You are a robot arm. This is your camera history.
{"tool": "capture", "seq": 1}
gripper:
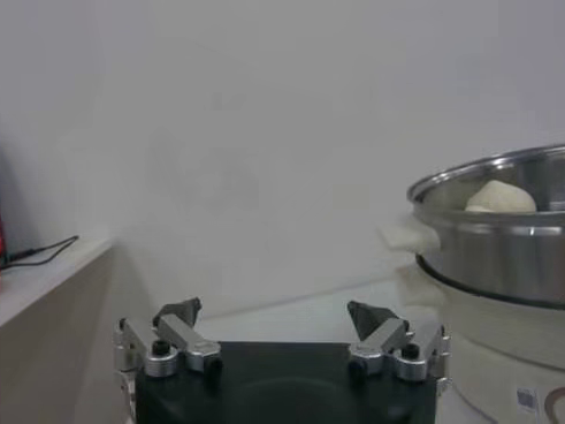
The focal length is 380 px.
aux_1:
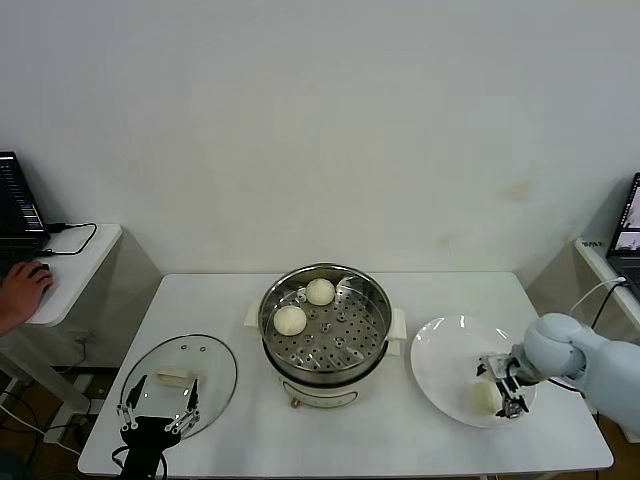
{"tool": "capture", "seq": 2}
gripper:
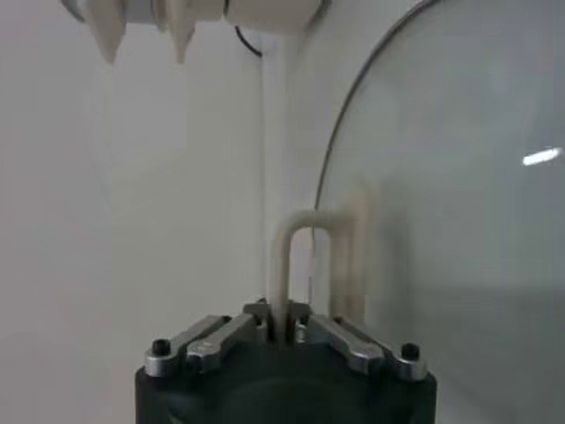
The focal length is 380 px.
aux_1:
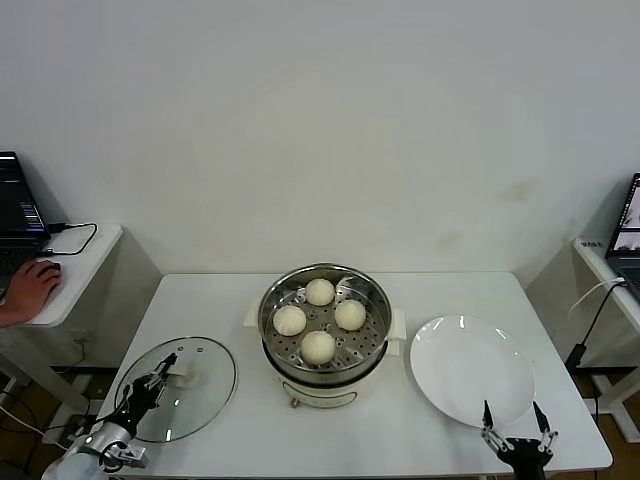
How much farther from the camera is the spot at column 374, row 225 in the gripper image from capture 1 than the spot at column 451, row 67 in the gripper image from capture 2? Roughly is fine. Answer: 523 mm
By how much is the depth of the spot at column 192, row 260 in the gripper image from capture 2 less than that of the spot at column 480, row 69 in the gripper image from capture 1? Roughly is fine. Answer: 91 mm
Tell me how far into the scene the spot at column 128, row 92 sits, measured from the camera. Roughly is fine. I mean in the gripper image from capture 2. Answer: 578 mm
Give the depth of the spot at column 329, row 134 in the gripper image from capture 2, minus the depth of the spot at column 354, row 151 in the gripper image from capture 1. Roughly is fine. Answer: -347 mm
